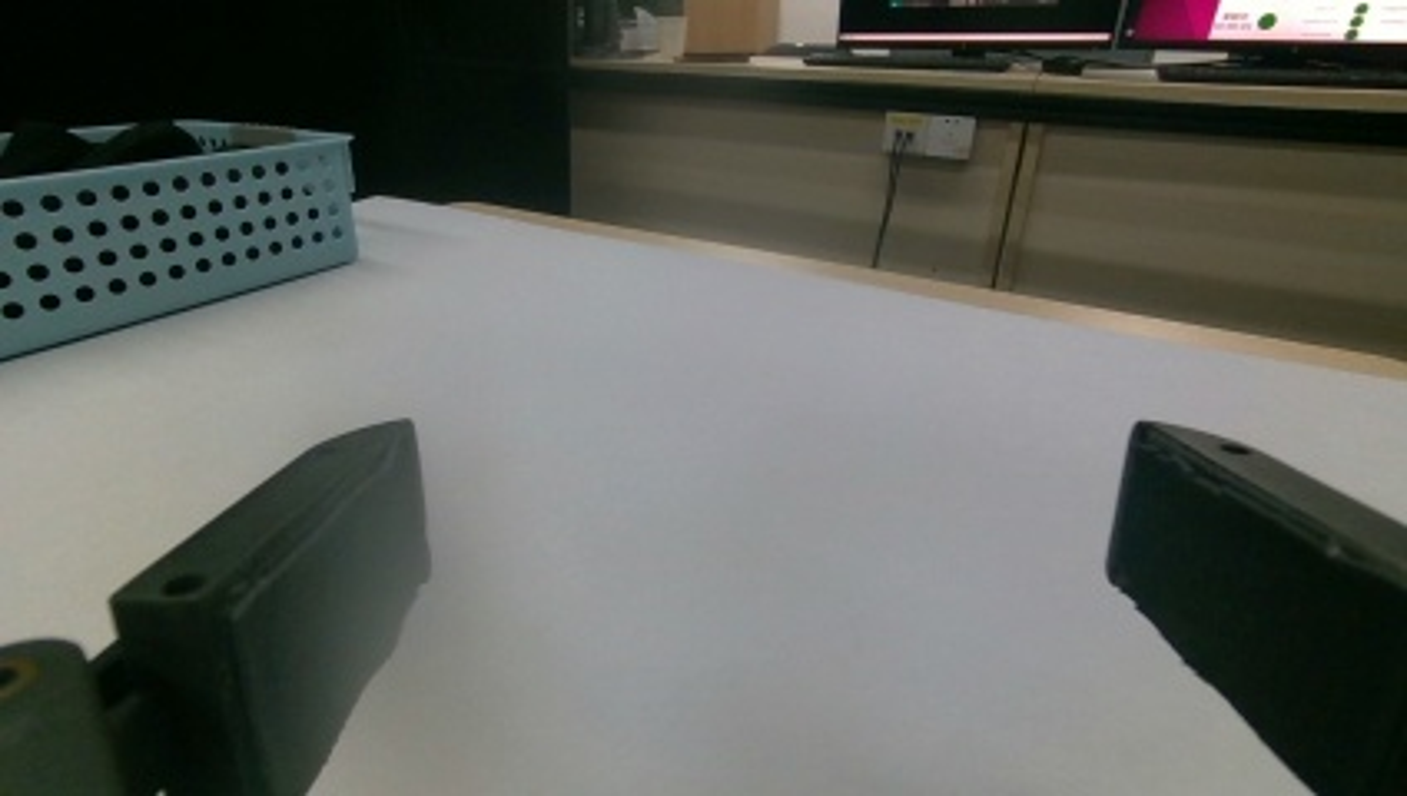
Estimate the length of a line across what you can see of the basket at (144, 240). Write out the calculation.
True size: about 7.8 cm
Opposite edges: (152, 163), (191, 303)
Apparent size = sqrt((191 - 152)^2 + (303 - 163)^2) = 145 px
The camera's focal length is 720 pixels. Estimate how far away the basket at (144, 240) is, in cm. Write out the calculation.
Depth = focal length * true size / apparent size = 720 * 7.8 / 145 = 38.7 cm
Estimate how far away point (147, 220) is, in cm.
38.3
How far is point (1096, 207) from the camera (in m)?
1.325
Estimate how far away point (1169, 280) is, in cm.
131.9
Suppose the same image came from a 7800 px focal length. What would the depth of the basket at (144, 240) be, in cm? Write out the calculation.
Depth = focal length * true size / apparent size = 7800 * 7.8 / 145 = 419.6 cm
